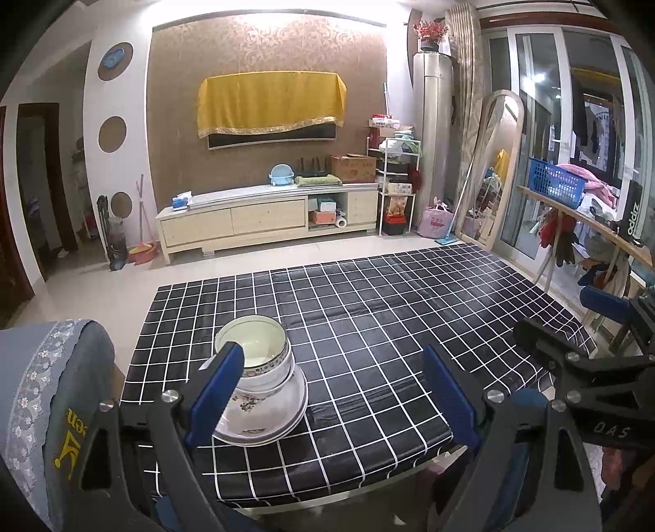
**Report the depth value at the spot at pixel <335, 405>.
A: 36.9 cm
B: 21.1 cm**
A

**Range to the spot at pixel <339, 366>?
A: 83.1 cm
B: 44.2 cm
C: 23.5 cm**
B

**camera to the spot at pixel <167, 167> distance pls
A: 109.0 cm
B: 242.1 cm
C: 162.5 cm
D: 73.2 cm**
C

**please estimate depth for the spot at pixel <521, 309>
A: 17.7 cm
B: 31.7 cm
C: 102.1 cm
D: 56.9 cm**
D

